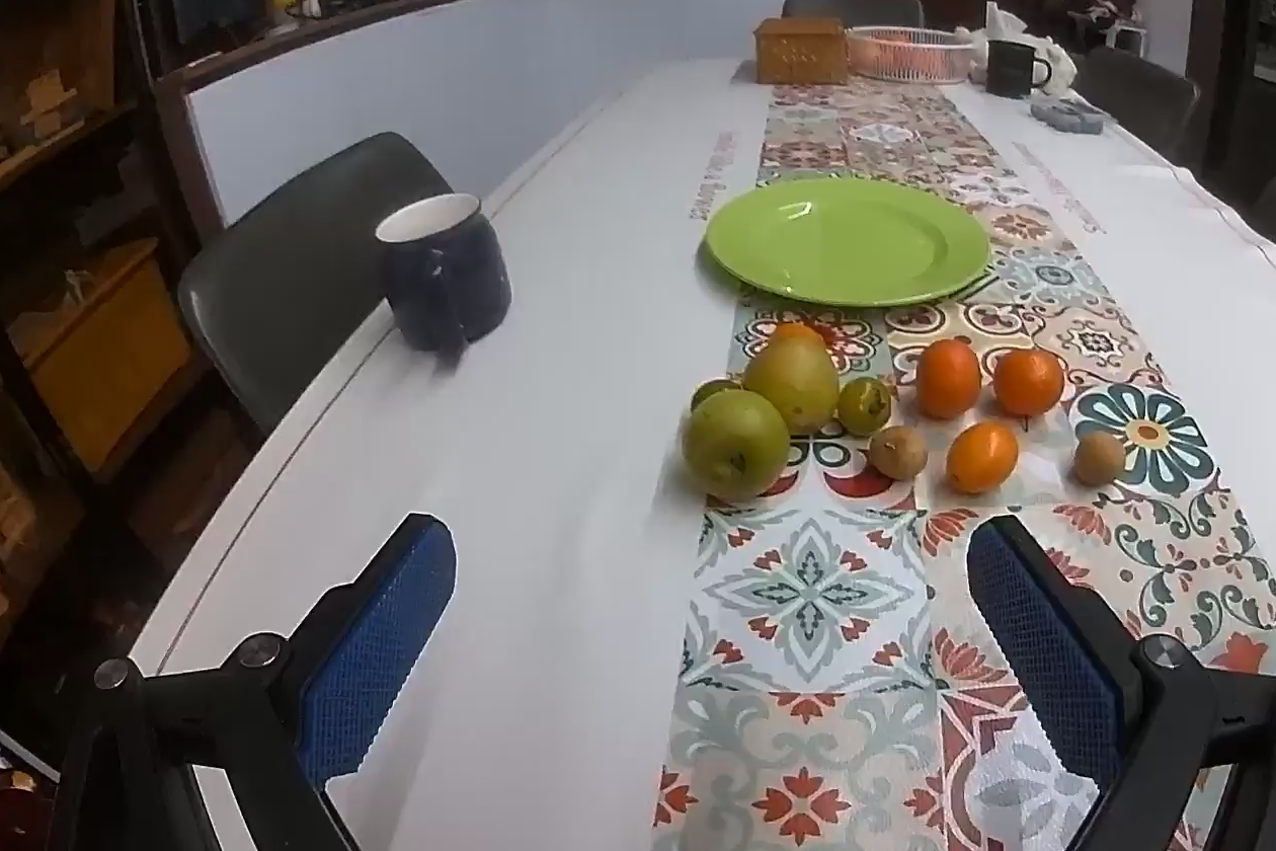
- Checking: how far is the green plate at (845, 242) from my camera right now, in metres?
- Approx. 0.485 metres.
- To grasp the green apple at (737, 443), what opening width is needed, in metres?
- Approx. 0.048 metres.
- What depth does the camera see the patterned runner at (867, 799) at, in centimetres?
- Approx. 16.7 centimetres.
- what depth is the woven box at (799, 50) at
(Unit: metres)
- Approx. 0.973 metres.
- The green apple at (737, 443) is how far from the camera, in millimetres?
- Approx. 266 millimetres.
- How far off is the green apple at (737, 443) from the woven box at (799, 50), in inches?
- Approx. 35.5 inches.
